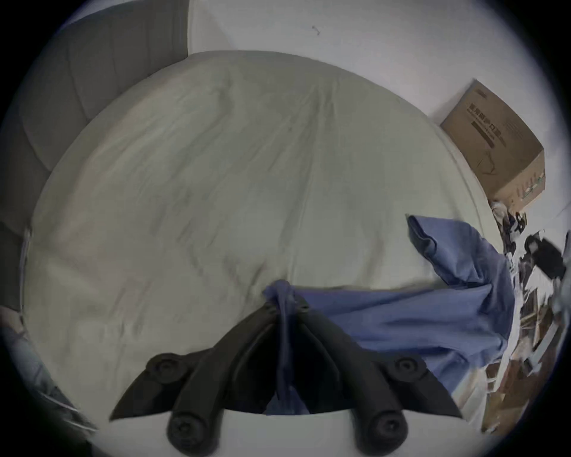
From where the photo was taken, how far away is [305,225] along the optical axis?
139 millimetres

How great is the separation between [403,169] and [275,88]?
0.877 ft

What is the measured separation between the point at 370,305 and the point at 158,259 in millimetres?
180

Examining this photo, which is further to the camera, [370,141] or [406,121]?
[406,121]

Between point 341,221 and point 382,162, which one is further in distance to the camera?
point 382,162

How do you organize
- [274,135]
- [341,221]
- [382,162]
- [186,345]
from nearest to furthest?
[186,345], [341,221], [274,135], [382,162]

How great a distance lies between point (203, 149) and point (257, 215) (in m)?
0.101

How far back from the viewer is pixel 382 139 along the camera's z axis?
239mm

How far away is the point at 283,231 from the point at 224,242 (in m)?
0.046

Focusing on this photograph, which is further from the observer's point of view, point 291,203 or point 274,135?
point 274,135

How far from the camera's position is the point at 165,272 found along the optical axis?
103mm

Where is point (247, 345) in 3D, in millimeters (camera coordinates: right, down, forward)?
(-17, 50, 60)

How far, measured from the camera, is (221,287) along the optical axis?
0.108m

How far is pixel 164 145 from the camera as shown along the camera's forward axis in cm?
15.0

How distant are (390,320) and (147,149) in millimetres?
322

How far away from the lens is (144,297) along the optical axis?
0.092 m

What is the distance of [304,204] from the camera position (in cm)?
14.7

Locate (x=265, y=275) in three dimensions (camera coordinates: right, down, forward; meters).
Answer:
(-0.015, 0.033, 0.117)

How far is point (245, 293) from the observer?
11.0 cm

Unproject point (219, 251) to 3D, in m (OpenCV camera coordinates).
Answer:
(-0.049, 0.017, 0.118)

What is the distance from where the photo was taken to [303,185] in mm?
155

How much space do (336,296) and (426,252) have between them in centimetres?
13.5

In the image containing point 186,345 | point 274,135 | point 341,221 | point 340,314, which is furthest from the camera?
point 274,135
